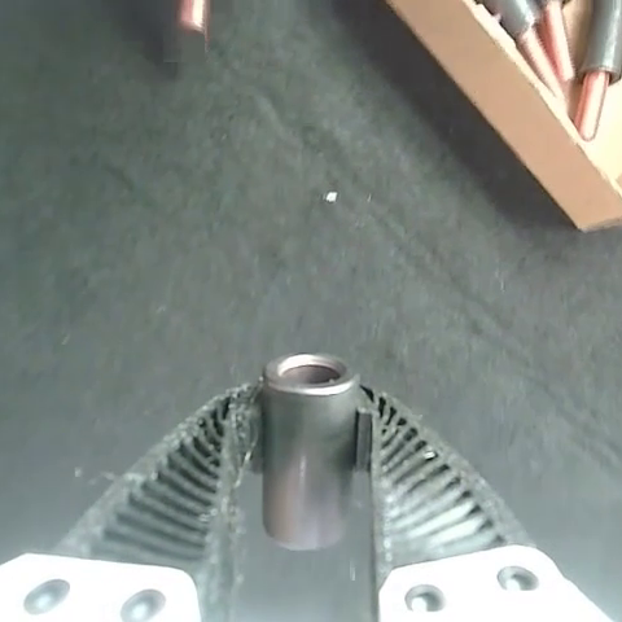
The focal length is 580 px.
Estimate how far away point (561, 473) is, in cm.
25.3
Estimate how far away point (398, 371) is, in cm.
23.8
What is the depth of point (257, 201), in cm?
22.7
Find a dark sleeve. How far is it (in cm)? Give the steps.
Pixel: (310, 442)
Edges: (310, 354), (310, 550)
Span in the image = 550 - 354 = 196 px
Actual span ≈ 4.2 cm
Distance from the camera = focal length × actual span / span in the image = 580 × 4.2 / 196 = 12.4 cm
